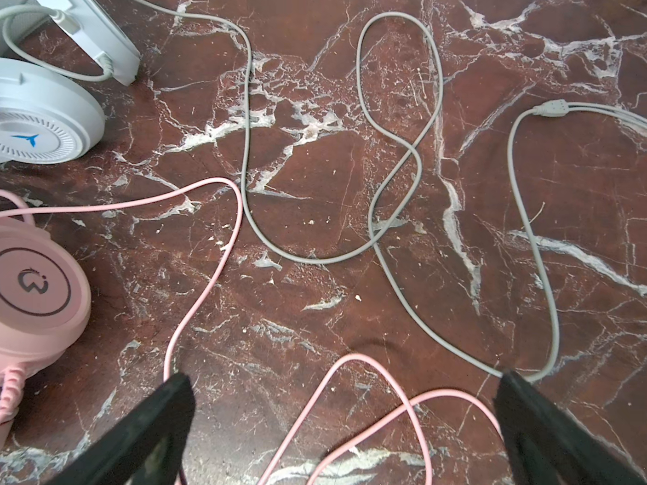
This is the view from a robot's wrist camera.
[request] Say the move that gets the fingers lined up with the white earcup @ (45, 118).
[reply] 9.3 inches left and 1.4 inches up
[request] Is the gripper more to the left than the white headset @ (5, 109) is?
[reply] nope
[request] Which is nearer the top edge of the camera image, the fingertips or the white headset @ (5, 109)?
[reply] the white headset @ (5, 109)
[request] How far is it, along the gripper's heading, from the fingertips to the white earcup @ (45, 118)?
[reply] around 7.7 inches
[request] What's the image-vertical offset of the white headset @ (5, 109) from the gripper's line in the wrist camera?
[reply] 1.8 inches up
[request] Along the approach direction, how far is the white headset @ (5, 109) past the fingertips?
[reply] around 7.2 inches
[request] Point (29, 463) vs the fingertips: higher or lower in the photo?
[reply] lower
